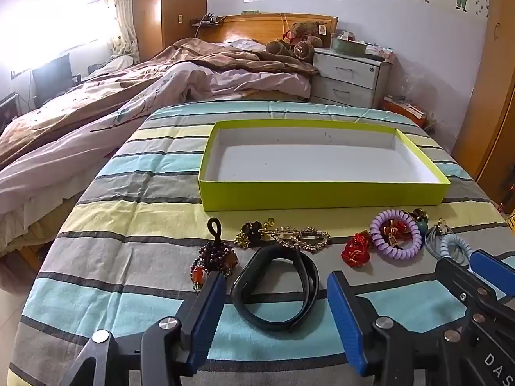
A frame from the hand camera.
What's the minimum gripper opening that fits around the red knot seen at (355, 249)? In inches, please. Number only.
0.8

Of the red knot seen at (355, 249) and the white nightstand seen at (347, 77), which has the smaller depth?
red knot

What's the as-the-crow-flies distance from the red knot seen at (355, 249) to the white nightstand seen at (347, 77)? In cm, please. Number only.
127.7

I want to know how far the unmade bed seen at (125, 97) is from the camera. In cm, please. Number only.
70.9

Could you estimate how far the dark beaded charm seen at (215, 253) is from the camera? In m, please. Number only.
0.165

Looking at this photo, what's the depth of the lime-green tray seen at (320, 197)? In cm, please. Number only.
22.0

